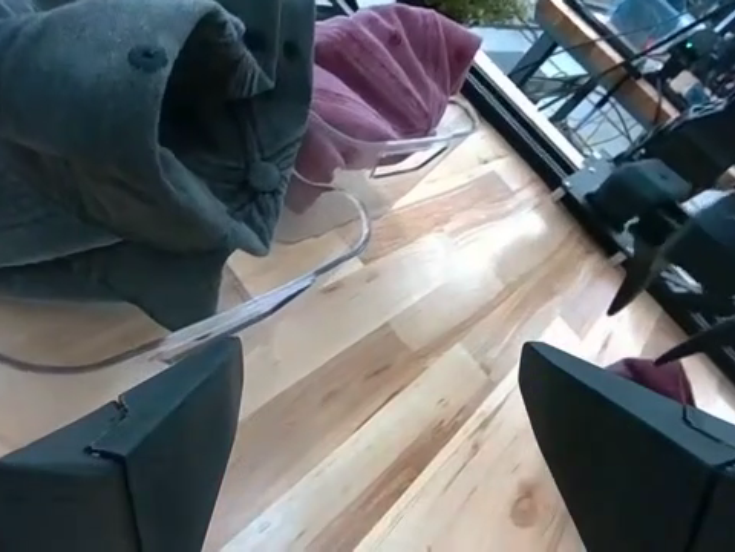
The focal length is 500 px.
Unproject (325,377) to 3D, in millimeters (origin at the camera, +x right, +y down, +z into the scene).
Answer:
(-26, 63, 305)

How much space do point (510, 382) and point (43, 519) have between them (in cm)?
38.3

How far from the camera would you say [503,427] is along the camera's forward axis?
0.362m

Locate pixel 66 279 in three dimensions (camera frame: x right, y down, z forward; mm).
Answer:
(-125, 2, 199)

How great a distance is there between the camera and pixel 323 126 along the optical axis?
0.284 meters

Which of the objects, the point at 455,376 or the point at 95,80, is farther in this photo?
the point at 455,376

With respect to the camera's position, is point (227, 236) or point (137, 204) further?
point (227, 236)

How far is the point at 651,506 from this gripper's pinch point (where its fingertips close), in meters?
0.053

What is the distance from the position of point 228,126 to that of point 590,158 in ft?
1.957

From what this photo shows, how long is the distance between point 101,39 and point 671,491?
0.149 m

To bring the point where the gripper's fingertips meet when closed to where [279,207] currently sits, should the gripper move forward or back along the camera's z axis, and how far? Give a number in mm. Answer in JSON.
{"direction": "forward", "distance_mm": 135}

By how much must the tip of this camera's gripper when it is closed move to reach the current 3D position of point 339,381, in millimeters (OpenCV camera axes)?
(-24, 46, 200)

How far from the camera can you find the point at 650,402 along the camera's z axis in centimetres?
7.8

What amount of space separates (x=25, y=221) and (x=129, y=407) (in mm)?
153

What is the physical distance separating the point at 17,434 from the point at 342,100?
240 mm

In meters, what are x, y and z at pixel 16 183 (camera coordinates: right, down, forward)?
(-0.133, -0.035, 0.181)

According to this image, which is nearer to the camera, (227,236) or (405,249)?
(227,236)

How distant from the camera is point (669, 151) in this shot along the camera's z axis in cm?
54.6

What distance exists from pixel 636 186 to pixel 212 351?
0.360 m

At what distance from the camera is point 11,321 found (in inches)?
8.98

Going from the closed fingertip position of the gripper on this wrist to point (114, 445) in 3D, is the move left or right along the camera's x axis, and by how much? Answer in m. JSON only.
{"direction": "left", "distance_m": 0.038}

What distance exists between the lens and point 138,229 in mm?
163

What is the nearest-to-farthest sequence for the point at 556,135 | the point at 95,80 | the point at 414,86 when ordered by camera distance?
1. the point at 95,80
2. the point at 414,86
3. the point at 556,135

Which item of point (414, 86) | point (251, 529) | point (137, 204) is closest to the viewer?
point (137, 204)

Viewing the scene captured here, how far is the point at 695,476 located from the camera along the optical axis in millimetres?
63

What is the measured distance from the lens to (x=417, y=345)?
0.363 m

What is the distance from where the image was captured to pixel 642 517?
72 millimetres
